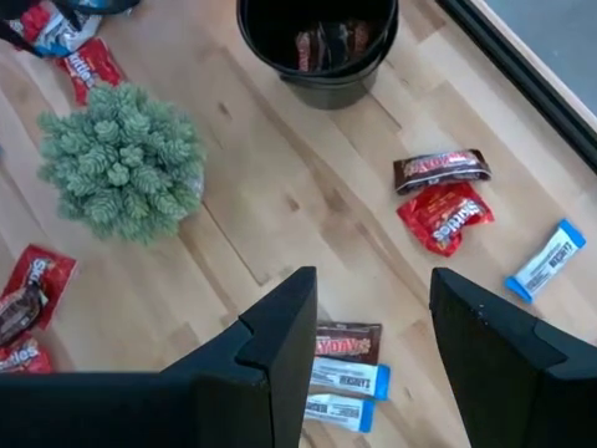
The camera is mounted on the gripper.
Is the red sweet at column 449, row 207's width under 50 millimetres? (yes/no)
No.
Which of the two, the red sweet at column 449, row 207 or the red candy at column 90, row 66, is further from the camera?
The red candy.
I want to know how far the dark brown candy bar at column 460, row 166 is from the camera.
414 millimetres.
